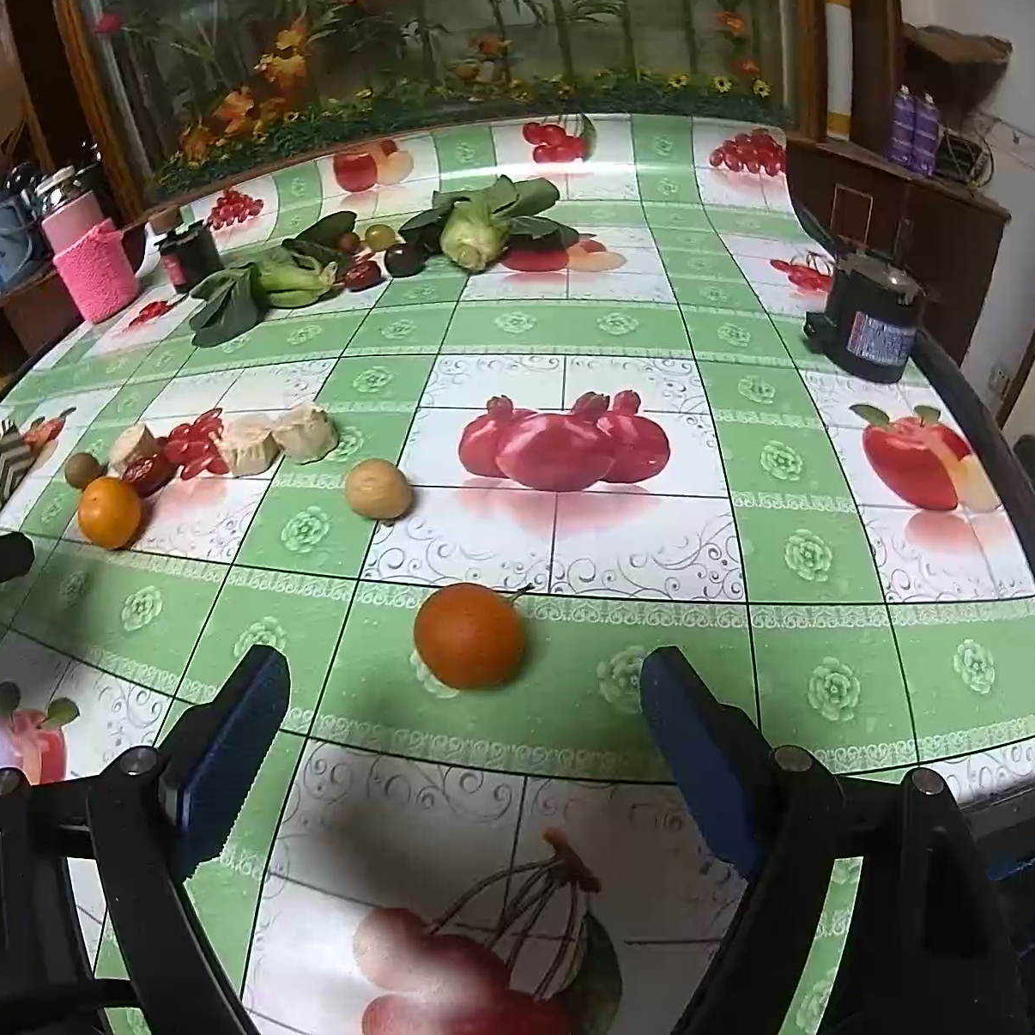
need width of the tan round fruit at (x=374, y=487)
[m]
0.025 m
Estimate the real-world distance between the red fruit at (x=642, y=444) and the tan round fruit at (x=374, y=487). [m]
0.110 m
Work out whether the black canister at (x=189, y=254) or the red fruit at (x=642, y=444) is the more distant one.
the black canister
